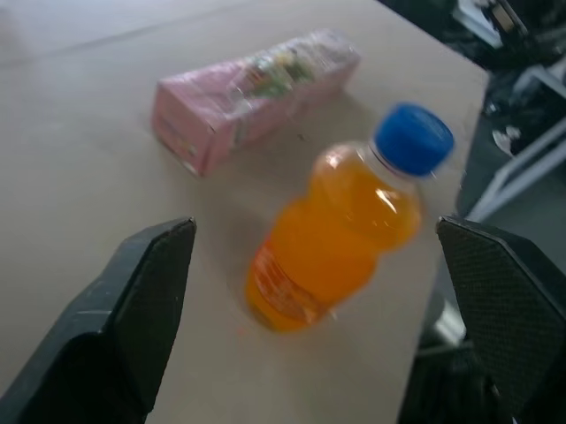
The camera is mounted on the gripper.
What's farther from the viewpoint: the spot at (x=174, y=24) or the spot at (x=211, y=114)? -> spot at (x=174, y=24)
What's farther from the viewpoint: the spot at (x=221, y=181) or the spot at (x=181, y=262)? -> spot at (x=221, y=181)
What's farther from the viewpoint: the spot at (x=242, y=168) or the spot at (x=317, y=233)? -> spot at (x=242, y=168)
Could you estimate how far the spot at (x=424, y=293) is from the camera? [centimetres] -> 27.0
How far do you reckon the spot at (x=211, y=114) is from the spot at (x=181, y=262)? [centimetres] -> 18.1
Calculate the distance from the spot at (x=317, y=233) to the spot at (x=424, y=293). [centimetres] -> 15.7
